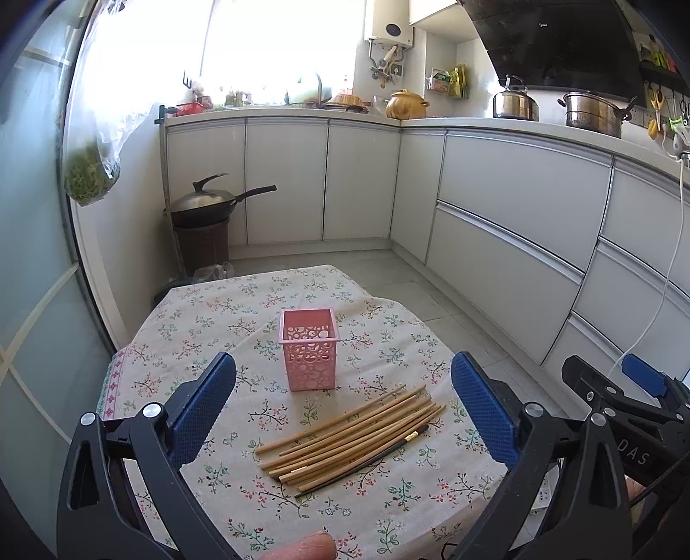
Camera-to-surface at column 130, row 334 range? Answer in a sentence.
Its depth is about 64.2 centimetres.
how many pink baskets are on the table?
just one
Which is farther away in this picture, the flowered tablecloth @ column 207, row 328 or the wok @ column 207, row 203? Answer in a sentence.
The wok lies farther out.
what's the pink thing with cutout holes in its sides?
a plastic basket
quick q: the surface at column 291, row 457 farther from cam than the surface at column 176, row 367? Return a boolean.
false
How far away from the viewer does the surface at column 464, row 110 sit? Tell me briefly.
Somewhere near 141.2 centimetres.
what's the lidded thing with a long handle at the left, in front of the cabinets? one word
pan
